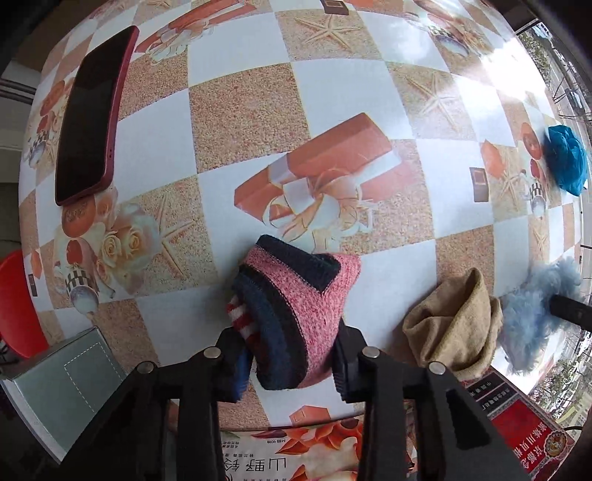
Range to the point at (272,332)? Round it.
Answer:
8 cm
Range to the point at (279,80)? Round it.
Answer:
11 cm
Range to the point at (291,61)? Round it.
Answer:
10 cm
